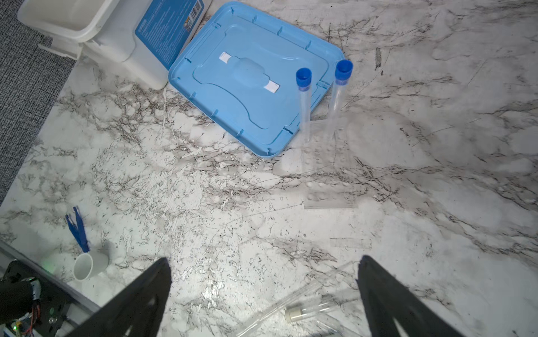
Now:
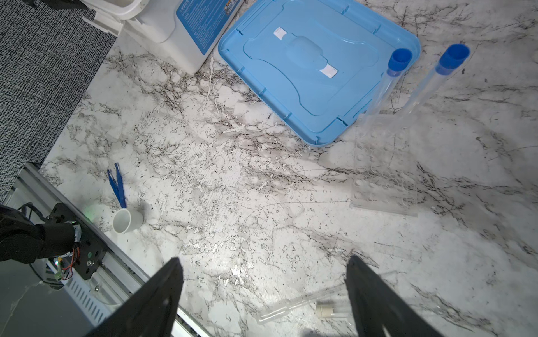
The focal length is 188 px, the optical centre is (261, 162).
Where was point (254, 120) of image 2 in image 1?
[210, 141]
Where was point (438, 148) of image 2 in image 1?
[372, 142]
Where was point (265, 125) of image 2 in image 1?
[221, 144]
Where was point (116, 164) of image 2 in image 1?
[75, 208]
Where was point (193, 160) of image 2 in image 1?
[155, 190]
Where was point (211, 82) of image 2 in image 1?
[166, 110]
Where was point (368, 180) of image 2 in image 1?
[317, 181]
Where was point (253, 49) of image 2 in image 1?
[202, 74]
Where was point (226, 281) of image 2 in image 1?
[199, 307]
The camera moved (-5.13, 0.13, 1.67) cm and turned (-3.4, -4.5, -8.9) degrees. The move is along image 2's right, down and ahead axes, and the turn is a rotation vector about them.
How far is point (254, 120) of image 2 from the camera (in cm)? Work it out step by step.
Same point in image 1: (210, 141)
Lens distortion: small
With the camera's turn undone = (210, 141) rotated by (3.4, 4.5, 8.9) degrees = (230, 124)
Disparity in x = 230 - 254 = -24 px
Pixels from centre = 230 - 261 = -31 px
Depth = (focal length × move right - pixels from centre × move ahead) / disparity = (188 × (-5.13) - (-31) × 1.67) / (-24) = (-964.44 - (-51.77)) / (-24) = -912.67 / (-24) = 38.0 cm
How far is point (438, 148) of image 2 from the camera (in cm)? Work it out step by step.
Same point in image 1: (372, 142)
Lens distortion: small
With the camera's turn undone = (372, 142) rotated by (3.4, 4.5, 8.9) degrees = (396, 149)
Disparity in x = 396 - 438 = -42 px
Pixels from centre = 396 - 261 = 135 px
Depth = (focal length × move right - pixels from centre × move ahead) / disparity = (188 × (-5.13) - 135 × 1.67) / (-42) = (-964.44 - 225.45) / (-42) = -1189.89 / (-42) = 28.3 cm
